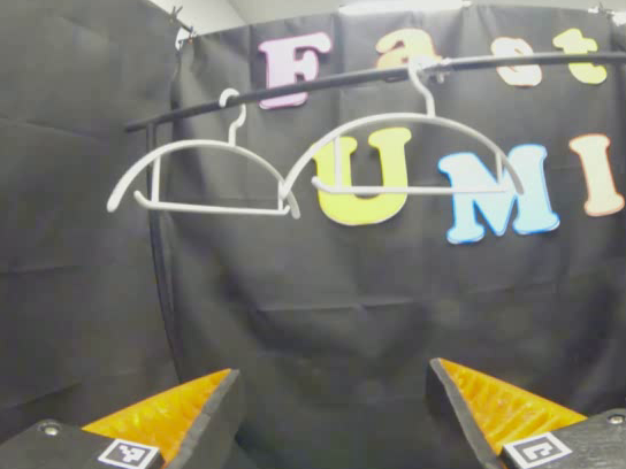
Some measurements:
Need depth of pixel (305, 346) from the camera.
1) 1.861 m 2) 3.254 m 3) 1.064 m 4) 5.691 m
3
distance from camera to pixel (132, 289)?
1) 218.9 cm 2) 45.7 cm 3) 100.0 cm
3
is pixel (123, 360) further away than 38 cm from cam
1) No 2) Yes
2
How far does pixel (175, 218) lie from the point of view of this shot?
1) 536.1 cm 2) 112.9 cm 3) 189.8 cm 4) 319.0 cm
2
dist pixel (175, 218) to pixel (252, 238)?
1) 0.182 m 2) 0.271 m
2
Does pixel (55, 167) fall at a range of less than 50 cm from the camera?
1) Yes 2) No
2
